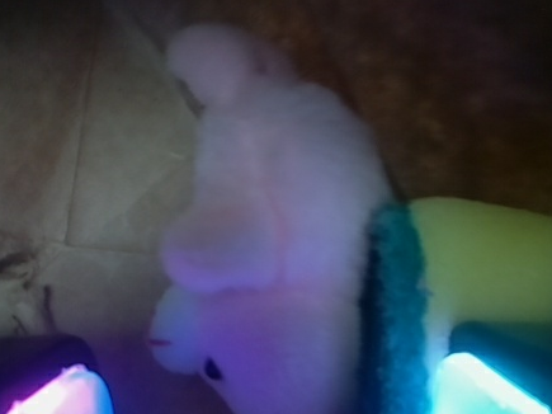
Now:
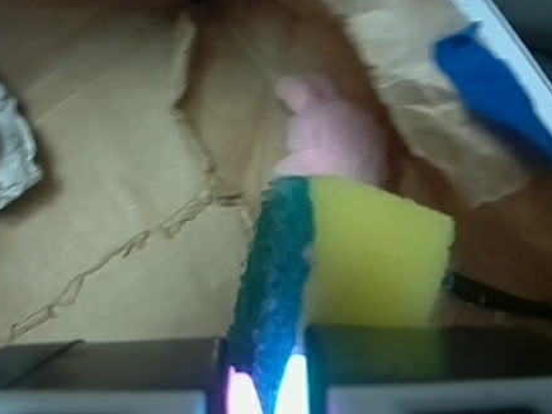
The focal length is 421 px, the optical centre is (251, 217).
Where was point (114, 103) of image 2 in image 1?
out of view
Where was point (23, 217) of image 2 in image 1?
out of view
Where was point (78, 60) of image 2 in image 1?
out of view
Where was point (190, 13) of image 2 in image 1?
out of view
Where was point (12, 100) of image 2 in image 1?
out of view
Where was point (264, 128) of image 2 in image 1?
[86, 105]
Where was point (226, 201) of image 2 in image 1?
out of view
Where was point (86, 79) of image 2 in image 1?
out of view
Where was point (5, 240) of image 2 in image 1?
out of view
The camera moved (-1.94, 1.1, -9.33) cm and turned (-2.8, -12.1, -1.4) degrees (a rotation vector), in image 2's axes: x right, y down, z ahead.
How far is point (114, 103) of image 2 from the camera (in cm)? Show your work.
Same point in image 1: out of view, so can't triangulate
Depth: about 16.9 cm
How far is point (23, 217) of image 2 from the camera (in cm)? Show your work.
Same point in image 1: out of view, so can't triangulate
Depth: about 16.0 cm
